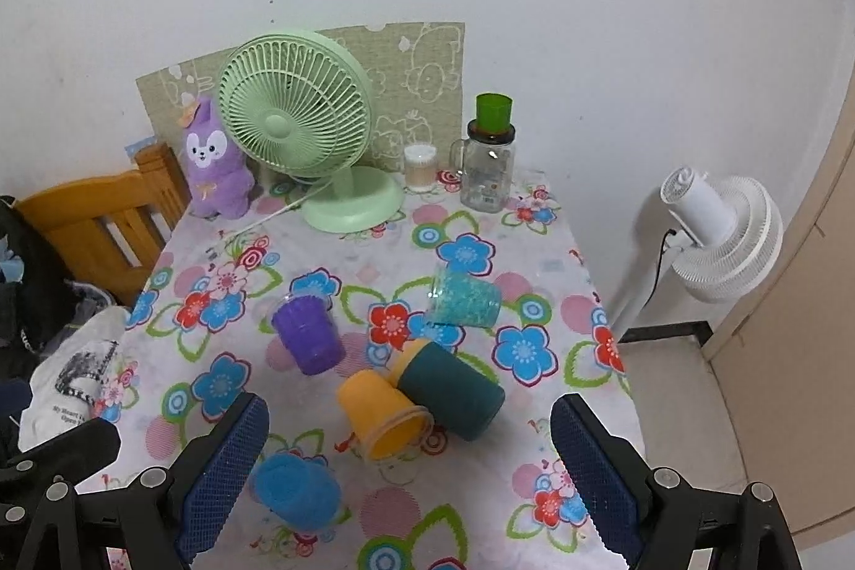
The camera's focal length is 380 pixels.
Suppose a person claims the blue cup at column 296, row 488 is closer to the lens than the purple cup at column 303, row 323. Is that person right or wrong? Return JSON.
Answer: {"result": "right"}
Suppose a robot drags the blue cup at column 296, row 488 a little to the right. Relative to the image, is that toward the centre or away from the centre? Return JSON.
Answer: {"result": "toward the centre"}
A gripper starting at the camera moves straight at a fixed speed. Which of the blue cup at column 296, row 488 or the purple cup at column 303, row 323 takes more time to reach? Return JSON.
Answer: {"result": "the purple cup"}
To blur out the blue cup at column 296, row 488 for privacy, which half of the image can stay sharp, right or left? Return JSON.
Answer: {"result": "right"}
